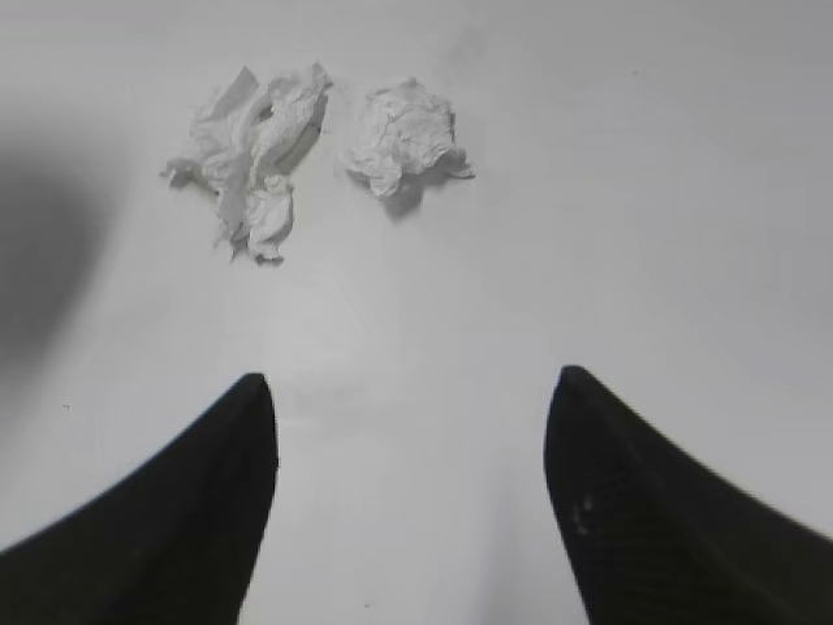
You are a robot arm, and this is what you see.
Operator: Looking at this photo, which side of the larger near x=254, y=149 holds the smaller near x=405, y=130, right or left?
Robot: right
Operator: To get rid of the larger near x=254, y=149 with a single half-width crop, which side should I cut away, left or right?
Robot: left
